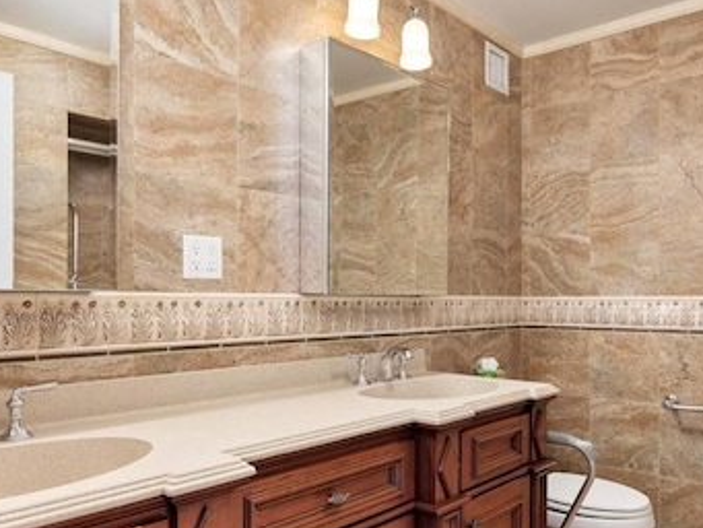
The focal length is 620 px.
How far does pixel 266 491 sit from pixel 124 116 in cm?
95

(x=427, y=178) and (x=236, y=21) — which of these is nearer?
(x=236, y=21)

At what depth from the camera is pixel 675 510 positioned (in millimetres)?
2394

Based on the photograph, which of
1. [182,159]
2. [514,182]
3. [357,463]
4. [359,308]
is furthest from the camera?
[514,182]

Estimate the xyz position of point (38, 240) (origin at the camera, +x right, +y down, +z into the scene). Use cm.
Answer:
(-67, -5, 141)

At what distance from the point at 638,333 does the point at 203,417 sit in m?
1.89

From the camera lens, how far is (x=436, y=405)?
1619mm

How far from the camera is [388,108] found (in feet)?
7.22

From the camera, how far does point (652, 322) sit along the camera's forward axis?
8.20ft

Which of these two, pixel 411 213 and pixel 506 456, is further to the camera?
pixel 411 213

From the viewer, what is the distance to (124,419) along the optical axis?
4.74 feet

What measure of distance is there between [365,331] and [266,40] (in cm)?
96

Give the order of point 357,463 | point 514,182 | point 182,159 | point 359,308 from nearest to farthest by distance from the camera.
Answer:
point 357,463
point 182,159
point 359,308
point 514,182

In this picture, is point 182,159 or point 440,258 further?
point 440,258

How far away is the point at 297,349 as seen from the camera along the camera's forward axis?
1.91 meters

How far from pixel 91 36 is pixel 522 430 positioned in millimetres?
1575

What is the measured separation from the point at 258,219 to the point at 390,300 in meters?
0.64

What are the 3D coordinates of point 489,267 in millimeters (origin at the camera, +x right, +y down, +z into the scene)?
(618, 17, 2722)

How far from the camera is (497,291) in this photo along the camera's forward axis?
2763 mm

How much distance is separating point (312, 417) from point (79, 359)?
0.54 m

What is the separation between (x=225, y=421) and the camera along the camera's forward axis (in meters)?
1.42

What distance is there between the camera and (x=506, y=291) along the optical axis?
281 centimetres

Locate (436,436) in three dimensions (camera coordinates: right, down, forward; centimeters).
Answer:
(22, 44, 154)
